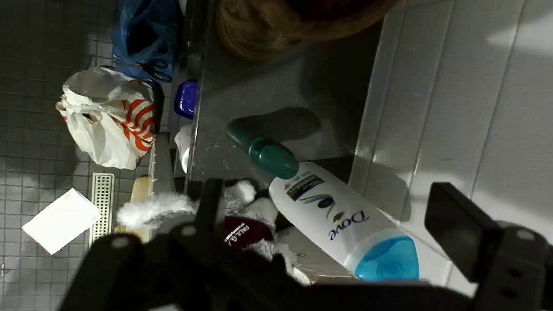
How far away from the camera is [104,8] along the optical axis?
1.155 meters

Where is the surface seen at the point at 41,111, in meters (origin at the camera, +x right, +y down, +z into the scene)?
(-0.741, -0.141, 1.142)

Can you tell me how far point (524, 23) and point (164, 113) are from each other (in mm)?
1151

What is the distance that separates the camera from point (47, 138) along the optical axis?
3.808 feet

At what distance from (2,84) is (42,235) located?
1.636 ft

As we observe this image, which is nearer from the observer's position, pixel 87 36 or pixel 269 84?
pixel 269 84

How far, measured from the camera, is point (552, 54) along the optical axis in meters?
0.260

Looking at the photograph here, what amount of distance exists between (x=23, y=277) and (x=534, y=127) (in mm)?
1467

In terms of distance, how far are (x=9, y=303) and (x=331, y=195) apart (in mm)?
1364

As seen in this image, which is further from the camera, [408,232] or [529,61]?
[408,232]

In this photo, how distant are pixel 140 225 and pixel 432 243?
0.277m

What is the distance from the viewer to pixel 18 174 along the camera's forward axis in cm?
115.3

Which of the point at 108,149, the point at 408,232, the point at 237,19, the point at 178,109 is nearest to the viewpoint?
the point at 237,19

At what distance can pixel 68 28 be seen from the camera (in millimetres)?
1128

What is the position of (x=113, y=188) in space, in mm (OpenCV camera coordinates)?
(-562, 113, 1258)

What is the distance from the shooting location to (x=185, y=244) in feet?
0.348

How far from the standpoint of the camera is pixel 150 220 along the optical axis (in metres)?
0.366

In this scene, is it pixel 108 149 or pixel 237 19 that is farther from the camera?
pixel 108 149

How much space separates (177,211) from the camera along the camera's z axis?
383 mm

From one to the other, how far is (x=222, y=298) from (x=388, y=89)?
381 millimetres

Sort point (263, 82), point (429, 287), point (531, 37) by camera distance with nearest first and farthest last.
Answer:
1. point (429, 287)
2. point (531, 37)
3. point (263, 82)

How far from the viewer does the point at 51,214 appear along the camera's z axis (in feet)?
3.931

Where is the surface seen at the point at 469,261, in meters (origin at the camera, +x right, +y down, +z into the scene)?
(0.067, 0.037, 0.134)
